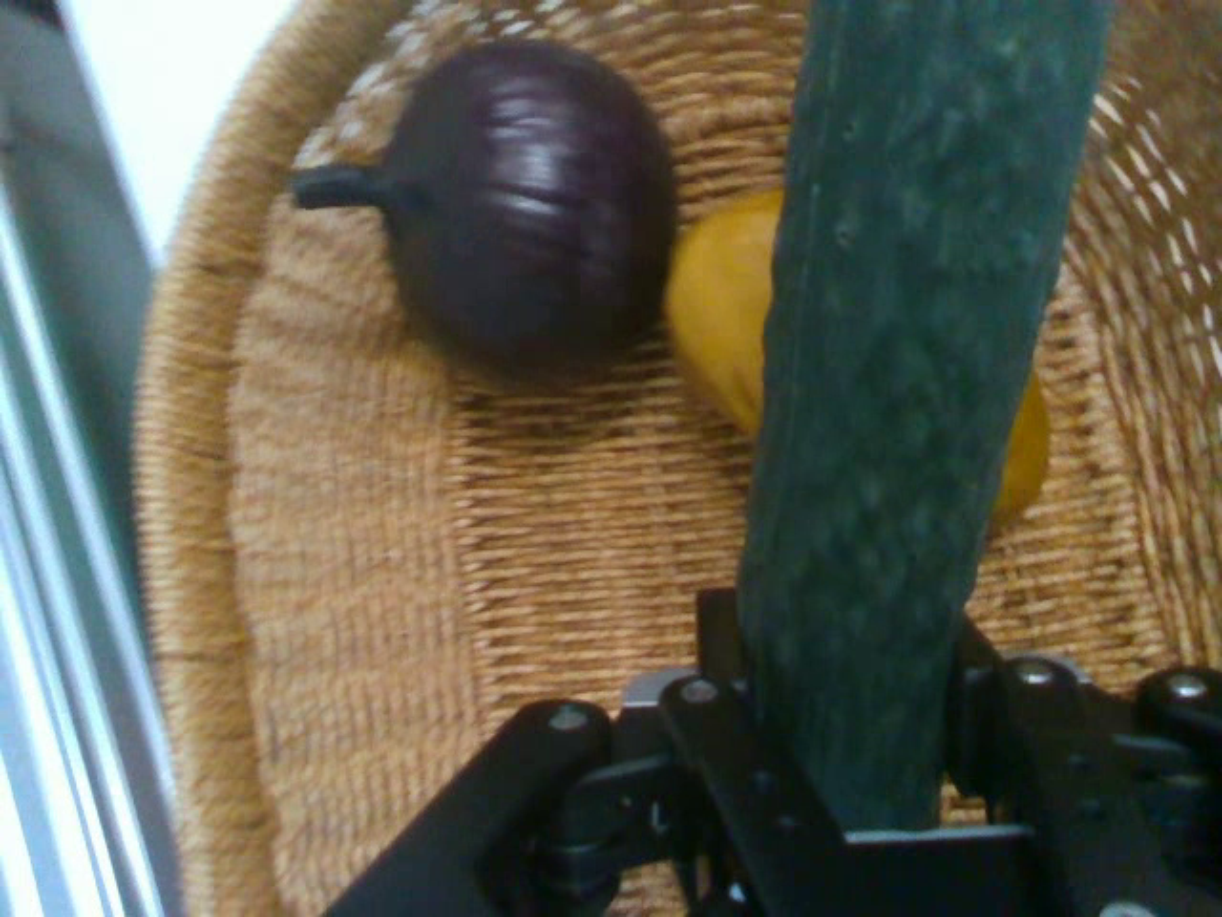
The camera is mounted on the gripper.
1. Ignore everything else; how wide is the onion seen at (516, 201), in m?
0.071 meters.
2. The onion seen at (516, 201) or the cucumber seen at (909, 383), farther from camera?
The onion.
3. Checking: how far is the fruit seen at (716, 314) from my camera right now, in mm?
242 millimeters.
